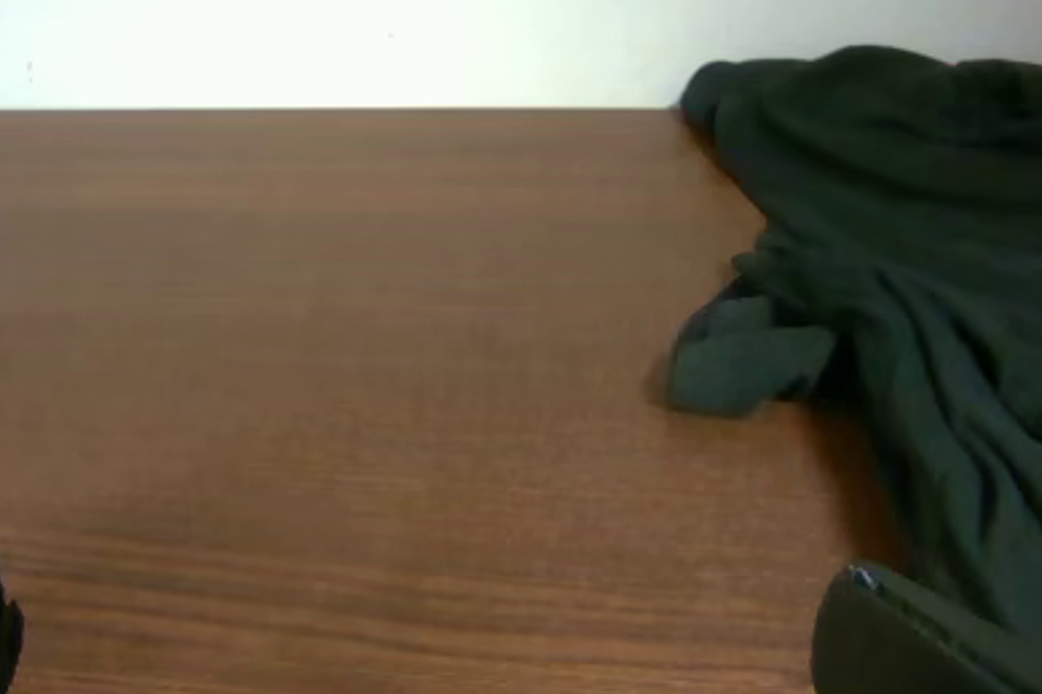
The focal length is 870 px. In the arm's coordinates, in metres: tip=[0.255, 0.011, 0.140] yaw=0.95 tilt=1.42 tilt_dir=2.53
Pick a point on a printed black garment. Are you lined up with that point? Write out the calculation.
Printed black garment: pixel (1005, 274)
Where the gripper would land, going straight down: below the image
Error right in the image ≈ 0.259 m
Error up in the image ≈ 0.269 m
Image right, in the arm's axes = (cos(yaw), sin(yaw)) = (cos(0.95), sin(0.95)) = (0.582, 0.813)
Image up, in the arm's axes = (-sin(yaw), cos(yaw)) = (-0.813, 0.582)
Move = error right × image right + error up × image up = 0.259 × (0.582, 0.813) + 0.269 × (-0.813, 0.582) = (-0.068, 0.367) m
Goal = tip + move = (0.255, 0.011) + (-0.068, 0.367) = (0.187, 0.378) m
Length of the move = √((-0.068)² + 0.367²) = 0.373 m
Lined up (within 0.02 m)? 0.373 ≥ 0.02, so no
